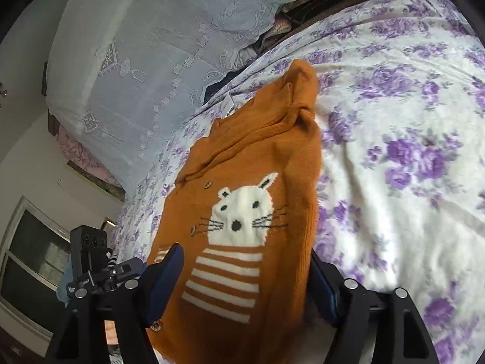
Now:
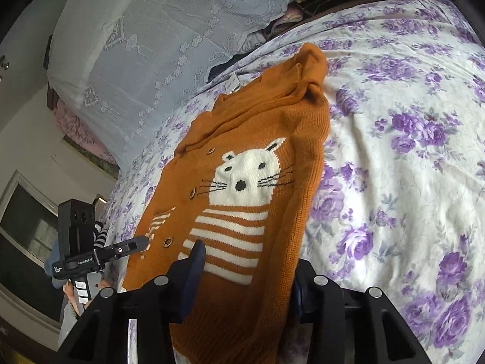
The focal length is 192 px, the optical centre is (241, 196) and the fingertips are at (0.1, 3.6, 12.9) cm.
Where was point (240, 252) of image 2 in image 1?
[238, 293]
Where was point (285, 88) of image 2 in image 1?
[277, 113]
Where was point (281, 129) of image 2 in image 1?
[273, 163]
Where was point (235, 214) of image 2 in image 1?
[232, 255]
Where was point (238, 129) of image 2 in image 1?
[232, 161]
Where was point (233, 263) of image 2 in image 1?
[232, 303]
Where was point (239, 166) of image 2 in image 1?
[234, 204]
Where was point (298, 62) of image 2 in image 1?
[288, 82]
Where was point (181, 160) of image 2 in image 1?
[182, 190]
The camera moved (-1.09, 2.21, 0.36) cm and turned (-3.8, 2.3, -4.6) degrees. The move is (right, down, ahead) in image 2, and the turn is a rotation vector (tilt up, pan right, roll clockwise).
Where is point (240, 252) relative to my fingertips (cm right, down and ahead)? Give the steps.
Same point in image 1: (238, 293)
Lens distortion: too large to triangulate
Depth ≈ 12.5 cm
Right of the camera ≈ -0.1 cm
Down from the camera ≈ 3.8 cm
Offset = (right, down, depth) − fingertips = (-0.1, 3.8, 12.5) − (0.1, 3.6, 12.9) = (-0.2, 0.2, -0.4) cm
If I closed now, would that point be between the fingertips? yes
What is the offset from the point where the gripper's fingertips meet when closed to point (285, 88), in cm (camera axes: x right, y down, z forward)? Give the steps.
Same point in image 1: (277, 113)
Lens distortion: too large to triangulate
Depth ≈ 21.1 cm
Right of the camera ≈ 5.6 cm
Down from the camera ≈ -13.6 cm
Offset = (right, down, depth) − fingertips = (5.6, -13.6, 21.1) − (0.1, 3.6, 12.9) = (5.5, -17.2, 8.2) cm
If I closed now, would that point be between the fingertips? no
